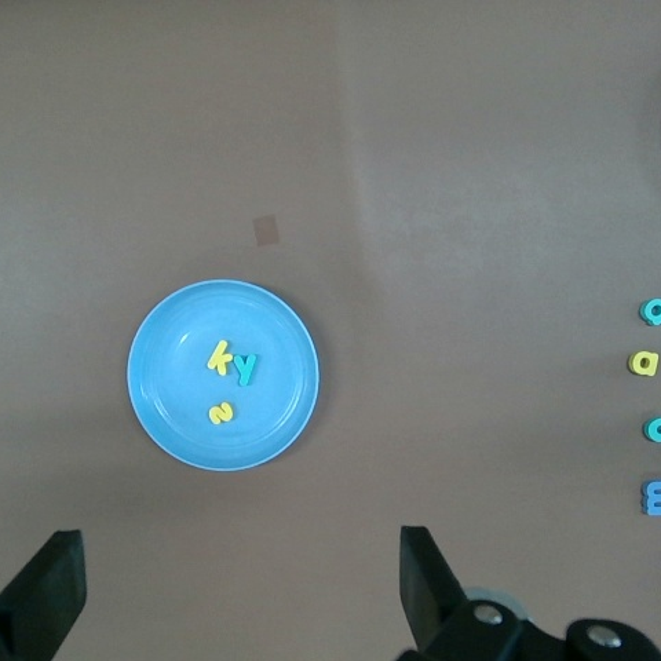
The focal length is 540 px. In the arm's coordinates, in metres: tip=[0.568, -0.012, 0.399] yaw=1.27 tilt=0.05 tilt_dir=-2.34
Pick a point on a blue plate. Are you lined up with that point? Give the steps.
Blue plate: pixel (174, 391)
Going straight down, the gripper lands at: (287, 370)
Error right in the picture ≈ -0.121 m
Error up in the picture ≈ -0.020 m
Picture right, in the arm's axes = (cos(yaw), sin(yaw)) = (cos(1.27), sin(1.27)) = (0.296, 0.955)
Picture up, in the arm's axes = (-sin(yaw), cos(yaw)) = (-0.955, 0.296)
Move = error right · picture right + error up · picture up = -0.121 · (0.296, 0.955) + (-0.020) · (-0.955, 0.296) = (-0.017, -0.121) m
Target = tip + move = (0.568, -0.012) + (-0.017, -0.121) = (0.551, -0.133) m
Length of the move = √((-0.017)² + (-0.121)²) = 0.122 m
Lined up (within 0.02 m)? 0.122 ≥ 0.02, so no
